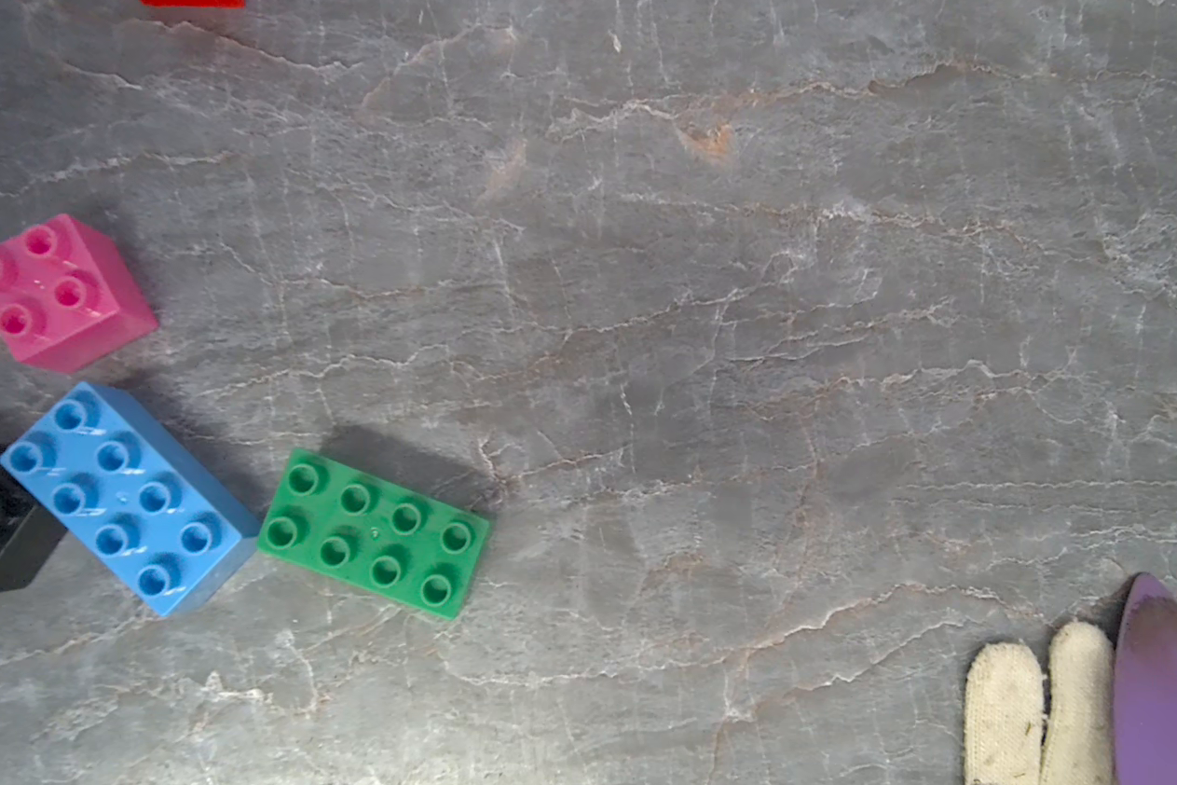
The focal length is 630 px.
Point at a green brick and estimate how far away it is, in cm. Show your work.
Location: (358, 529)
Opposite edges: (275, 497), (474, 574)
Size in pixels = √((474 - 275)² + (574 - 497)²) = 213 px
Actual size ≈ 6.4 cm
Depth = focal length · actual size / size in pixels = 630 · 6.4 / 213 = 18.9 cm
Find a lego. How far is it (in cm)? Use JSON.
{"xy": [102, 467], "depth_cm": 18.4}
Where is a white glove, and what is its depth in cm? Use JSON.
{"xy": [1041, 754], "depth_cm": 24.1}
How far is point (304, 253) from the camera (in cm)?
21.5
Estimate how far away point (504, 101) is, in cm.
22.6
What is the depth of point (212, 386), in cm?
21.0
